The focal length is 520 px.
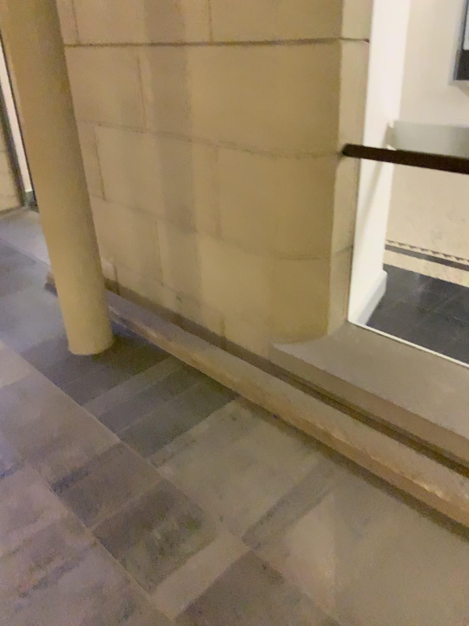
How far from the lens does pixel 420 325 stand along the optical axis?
2.66m

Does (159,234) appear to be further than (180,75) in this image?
Yes

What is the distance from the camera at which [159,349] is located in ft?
8.22

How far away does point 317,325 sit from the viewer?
2.31 metres

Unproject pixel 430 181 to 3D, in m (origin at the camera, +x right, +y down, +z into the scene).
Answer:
(1.63, -1.04, 4.30)

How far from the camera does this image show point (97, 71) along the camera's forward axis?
261 cm

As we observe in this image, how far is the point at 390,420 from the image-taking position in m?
1.97

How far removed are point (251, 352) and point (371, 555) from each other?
114cm

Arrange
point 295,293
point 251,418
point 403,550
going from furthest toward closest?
point 295,293 > point 251,418 > point 403,550

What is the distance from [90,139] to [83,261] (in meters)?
0.96

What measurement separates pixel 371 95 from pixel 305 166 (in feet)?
1.23

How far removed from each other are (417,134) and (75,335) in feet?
6.09

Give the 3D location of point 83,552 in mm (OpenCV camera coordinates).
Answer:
(-449, 736, 1553)

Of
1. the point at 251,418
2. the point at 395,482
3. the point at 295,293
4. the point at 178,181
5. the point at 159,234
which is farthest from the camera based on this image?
the point at 159,234

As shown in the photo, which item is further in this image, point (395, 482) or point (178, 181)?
point (178, 181)

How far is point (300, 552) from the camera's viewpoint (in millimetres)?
1521

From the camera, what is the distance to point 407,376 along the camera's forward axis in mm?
2051

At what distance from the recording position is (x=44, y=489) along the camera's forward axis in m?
1.78

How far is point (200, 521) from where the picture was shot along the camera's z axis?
163 cm

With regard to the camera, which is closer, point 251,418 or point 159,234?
point 251,418

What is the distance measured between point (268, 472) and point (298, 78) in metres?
1.38

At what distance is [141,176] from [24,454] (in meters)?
1.44

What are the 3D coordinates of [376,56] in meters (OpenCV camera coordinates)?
(0.54, -0.94, 1.96)
